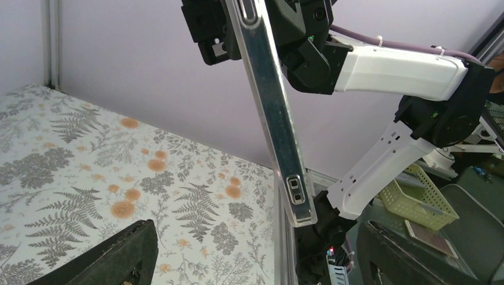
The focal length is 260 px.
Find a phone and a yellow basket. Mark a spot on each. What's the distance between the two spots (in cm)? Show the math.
Phone: at (421, 233), depth ≈ 78.9 cm
Yellow basket: at (419, 204), depth ≈ 78.6 cm
Difference in the image plane ≈ 9.0 cm
Depth difference = 78.9 − 78.6 = 0.3 cm
Total distance = √(difference in the image plane² + depth difference²) = √(9.0² + 0.3²) = 9.0 cm
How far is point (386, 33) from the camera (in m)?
0.62
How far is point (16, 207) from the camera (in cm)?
41.9
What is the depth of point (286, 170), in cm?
9.8
